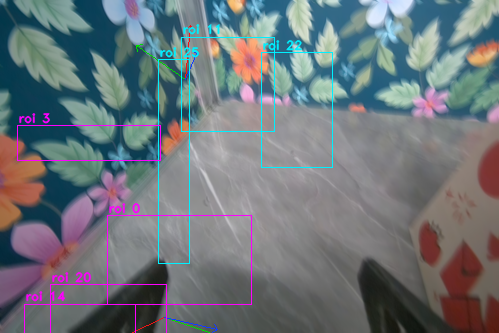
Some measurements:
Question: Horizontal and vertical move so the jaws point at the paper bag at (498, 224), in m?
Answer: Right by 0.132 meters; up by 0.008 meters.

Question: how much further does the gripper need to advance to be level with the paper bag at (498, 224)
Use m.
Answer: Around 0.021 meters.

